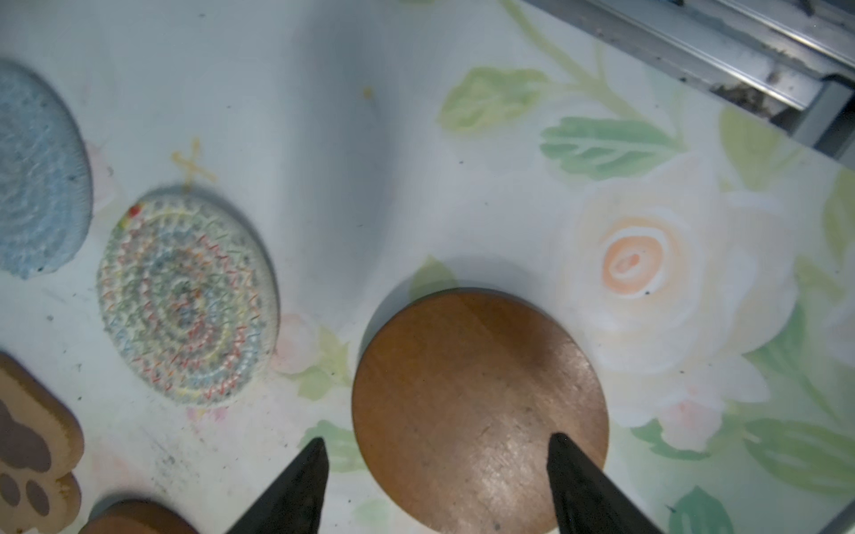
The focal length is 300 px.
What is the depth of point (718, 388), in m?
0.118
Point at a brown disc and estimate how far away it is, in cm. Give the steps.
Location: (476, 379)
Edges: (352, 412), (605, 412)
Size in pixels = 605 - 352 = 253 px
True size: about 10.7 cm
Depth = focal length * true size / size in pixels = 300 * 10.7 / 253 = 12.7 cm
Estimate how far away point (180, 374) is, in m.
0.163
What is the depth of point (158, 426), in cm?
18.1
